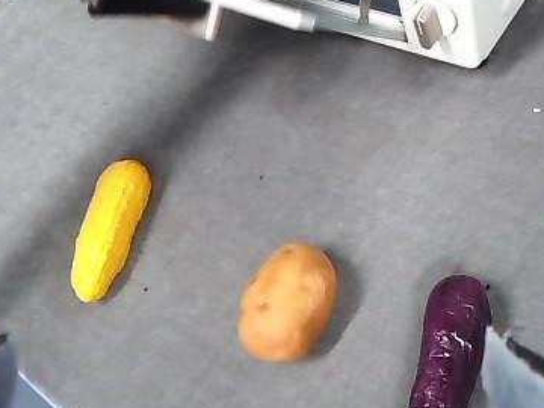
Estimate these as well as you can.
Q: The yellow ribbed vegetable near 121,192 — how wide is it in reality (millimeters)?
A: approx. 44 mm
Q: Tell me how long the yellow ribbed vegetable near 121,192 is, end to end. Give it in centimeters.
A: approx. 13.1 cm
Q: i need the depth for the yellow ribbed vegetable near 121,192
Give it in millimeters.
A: approx. 596 mm
